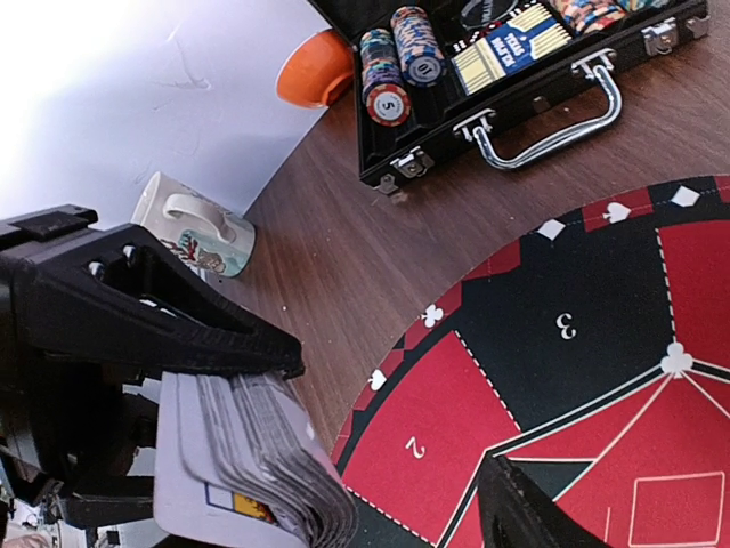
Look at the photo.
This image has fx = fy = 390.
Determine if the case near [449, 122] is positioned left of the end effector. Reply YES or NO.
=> NO
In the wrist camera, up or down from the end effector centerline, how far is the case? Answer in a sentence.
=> The up/down move of the end effector in its own frame that lines it up with the case is 8.1 cm up.
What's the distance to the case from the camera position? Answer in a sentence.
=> The range from the camera to the case is 25.4 cm.
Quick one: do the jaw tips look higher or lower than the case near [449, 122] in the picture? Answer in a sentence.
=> The jaw tips are lower in the picture.
